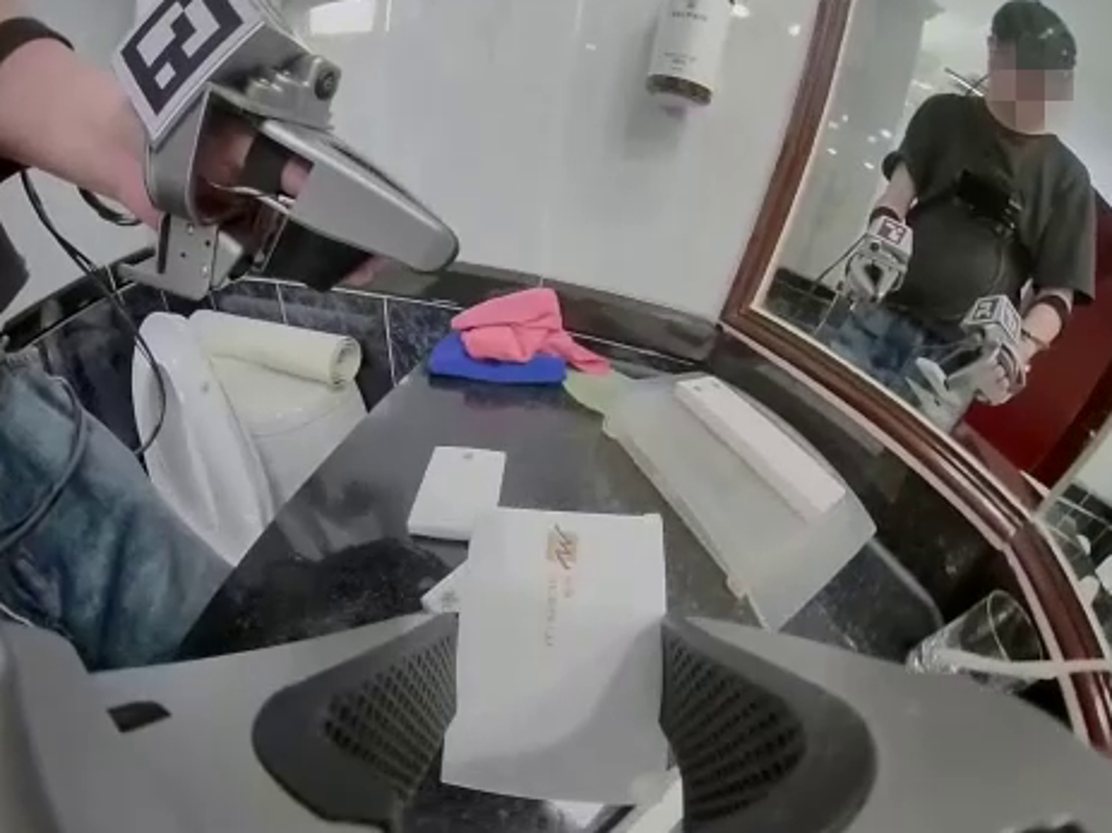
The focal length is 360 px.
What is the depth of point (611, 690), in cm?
9.8
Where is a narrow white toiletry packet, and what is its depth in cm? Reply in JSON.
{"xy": [464, 478], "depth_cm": 28.1}
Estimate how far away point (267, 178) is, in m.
0.11
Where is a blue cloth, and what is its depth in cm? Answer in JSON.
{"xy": [447, 358], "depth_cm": 39.8}
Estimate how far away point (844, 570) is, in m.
0.28
